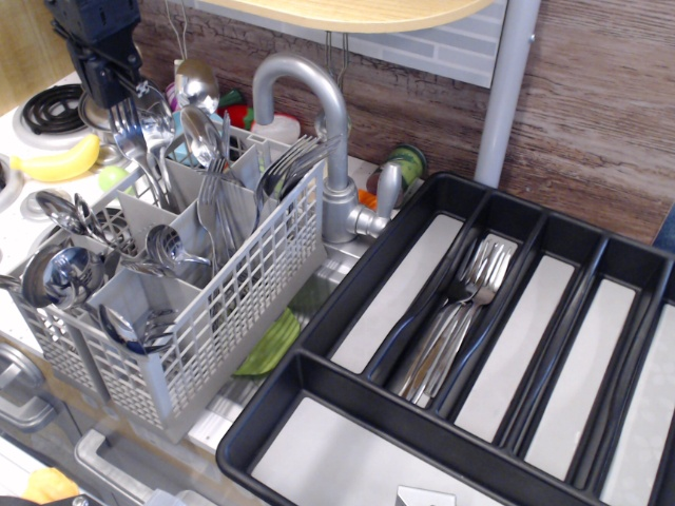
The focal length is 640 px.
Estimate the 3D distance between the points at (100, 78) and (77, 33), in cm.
3.4
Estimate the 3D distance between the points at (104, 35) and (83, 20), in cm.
2.2
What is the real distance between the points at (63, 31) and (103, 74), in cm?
5.4
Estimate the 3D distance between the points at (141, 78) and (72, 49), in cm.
6.0
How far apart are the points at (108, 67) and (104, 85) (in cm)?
1.5
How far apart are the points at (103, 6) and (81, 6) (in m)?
0.018
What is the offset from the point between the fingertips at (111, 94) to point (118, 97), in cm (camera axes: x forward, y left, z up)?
-0.7, -0.8, -0.4
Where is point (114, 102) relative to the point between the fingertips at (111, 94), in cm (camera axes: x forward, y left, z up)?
-0.7, -0.5, -0.9
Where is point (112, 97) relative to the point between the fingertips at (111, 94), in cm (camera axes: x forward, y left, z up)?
-1.3, -0.5, -0.6
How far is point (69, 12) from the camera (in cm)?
44.3
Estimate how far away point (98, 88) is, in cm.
48.7
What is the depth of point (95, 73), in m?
0.472
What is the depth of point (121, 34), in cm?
46.3
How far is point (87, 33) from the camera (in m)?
0.447
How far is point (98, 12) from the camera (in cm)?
44.2
